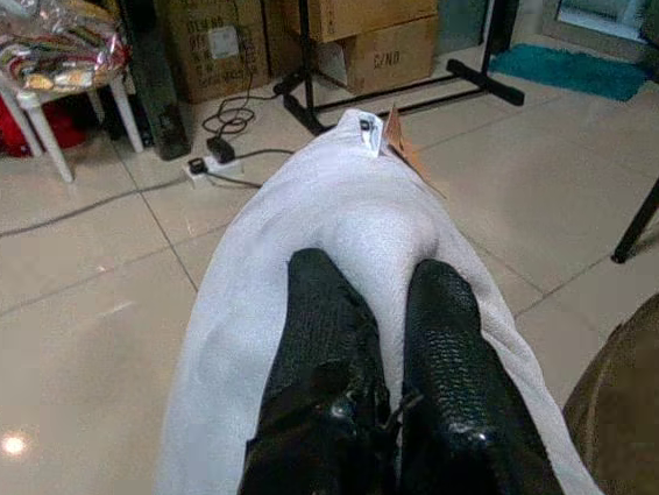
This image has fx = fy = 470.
Operator: The white fabric at (349, 214) and the spot at pixel (608, 430): which of them is farther from the lens?
Robot: spot at pixel (608, 430)
Operator: What distance separates the spot at pixel (169, 134) from the camera? (Unit: mm) Digits only.
Robot: 1267
Operator: is the camera less than 150 millimetres away from the spot at pixel (227, 340)
(Y/N)
Robot: Y.
Operator: Which would the camera see as farther away: the spot at pixel (639, 440) or the spot at pixel (133, 61)?
Robot: spot at pixel (133, 61)
Operator: How far back from the lens is the spot at pixel (20, 323)? (Unit: mm) Digits only.
Robot: 907
Operator: Tell me how far into the scene the spot at pixel (587, 483) sits, measured from the camera. (Unit: mm) Digits only.
Robot: 84
Operator: Give the 3D distance separating the spot at pixel (639, 440) and the spot at pixel (608, 430). (Unit: mm) Digits only.
Robot: 20
